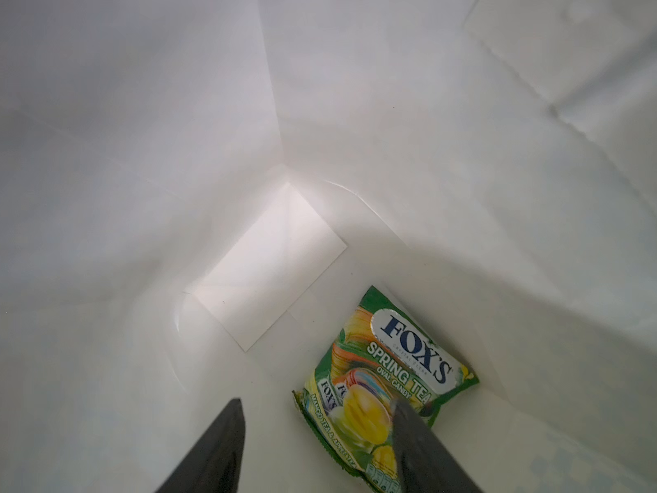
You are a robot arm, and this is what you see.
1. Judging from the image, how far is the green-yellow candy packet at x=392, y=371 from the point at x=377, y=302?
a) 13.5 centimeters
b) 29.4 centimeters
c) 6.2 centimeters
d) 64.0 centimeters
c
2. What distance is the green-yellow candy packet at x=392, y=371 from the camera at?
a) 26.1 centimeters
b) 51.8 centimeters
a
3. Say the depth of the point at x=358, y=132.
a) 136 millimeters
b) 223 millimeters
a
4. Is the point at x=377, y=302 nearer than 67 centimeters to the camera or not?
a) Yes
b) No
a
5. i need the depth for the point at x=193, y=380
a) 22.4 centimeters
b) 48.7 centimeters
a
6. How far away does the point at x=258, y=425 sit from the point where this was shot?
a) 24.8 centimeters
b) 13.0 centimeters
a
